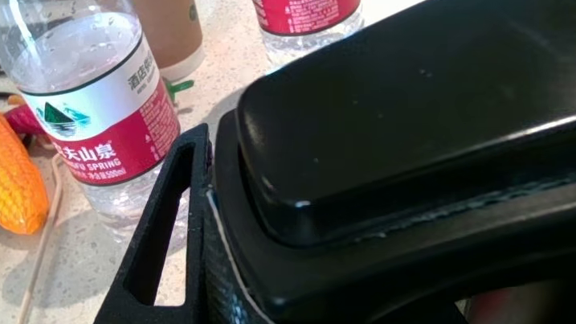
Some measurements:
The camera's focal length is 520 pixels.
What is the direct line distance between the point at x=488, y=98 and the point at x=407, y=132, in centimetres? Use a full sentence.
The point at x=488, y=98 and the point at x=407, y=132 sit about 1.1 cm from each other.
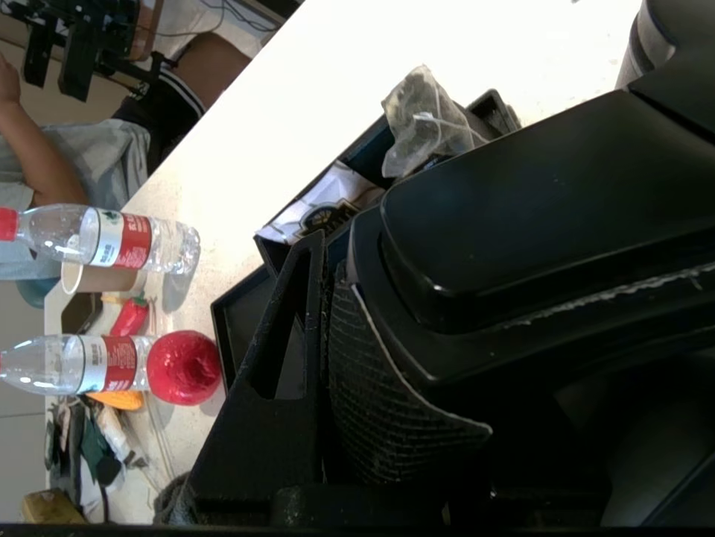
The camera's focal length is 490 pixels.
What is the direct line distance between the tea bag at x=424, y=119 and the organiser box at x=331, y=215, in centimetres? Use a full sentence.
The tea bag at x=424, y=119 and the organiser box at x=331, y=215 sit about 10.4 cm from each other.
